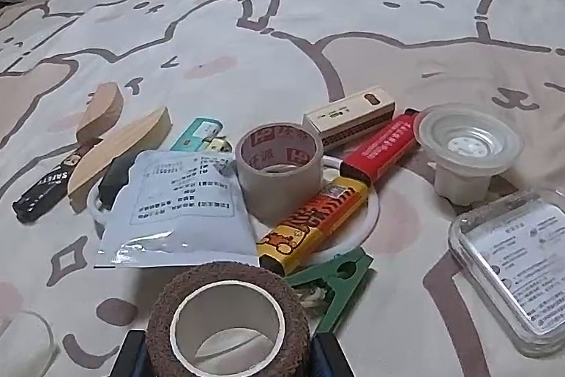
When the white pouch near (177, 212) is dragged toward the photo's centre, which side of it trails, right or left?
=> Left
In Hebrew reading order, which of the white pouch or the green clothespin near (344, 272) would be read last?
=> The white pouch
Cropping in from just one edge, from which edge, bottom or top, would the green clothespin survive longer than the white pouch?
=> Top
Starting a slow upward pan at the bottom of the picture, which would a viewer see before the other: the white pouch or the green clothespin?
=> The green clothespin
